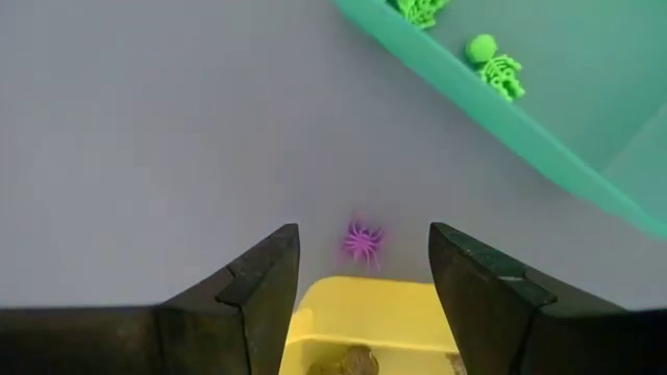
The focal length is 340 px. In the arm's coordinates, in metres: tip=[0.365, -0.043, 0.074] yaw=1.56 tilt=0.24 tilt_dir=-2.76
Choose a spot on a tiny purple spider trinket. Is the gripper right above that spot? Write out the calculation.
Tiny purple spider trinket: pixel (362, 244)
Going straight down, the gripper lands at: (364, 200)
Gap right in the image ≈ -0.001 m
Gap up in the image ≈ -0.026 m
Image right, in the arm's axes = (cos(yaw), sin(yaw)) = (cos(1.56), sin(1.56)) = (0.011, 1.000)
Image up, in the arm's axes = (-sin(yaw), cos(yaw)) = (-1.000, 0.011)
Move = gap right * image right + gap up * image up = -0.001 * (0.011, 1.000) + (-0.026) * (-1.000, 0.011) = (0.026, -0.001) m
Goal = tip + move = (0.365, -0.043) + (0.026, -0.001) = (0.391, -0.044) m
Length of the move = sqrt(0.026^2 + (-0.001)^2) = 0.026 m
Lined up (within 0.02 m)? 0.026 >= 0.02, so no
